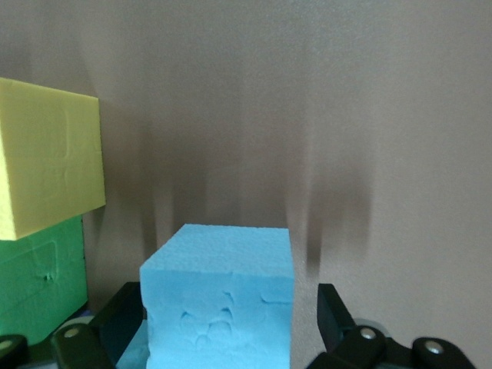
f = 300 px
- Someone named the side of the yellow cube at (51, 180) that the light blue block at (217, 284) is on and got it right. Which side did they name, left or right?
- Right.
- Reading the camera's view from left to right, is the gripper reached after the yellow cube at (51, 180)?
- Yes.
- If tape were laid horizontally from the left edge of the picture, which would it reach using less tape, the green block at (43, 290) or the light blue block at (217, 284)?
- The green block.
- Measuring distance in pixels from the image's bottom edge, which of the green block at (43, 290) or the yellow cube at (51, 180) is closer?
- The green block.
- Suppose the wrist-camera picture is spun 180 degrees. Of the light blue block at (217, 284) or the yellow cube at (51, 180), which ends up closer to the image's top?
- The light blue block.
- To get closer to the green block at (43, 290), which way should the gripper slide sideways in the camera's view, left or right?
- Left.
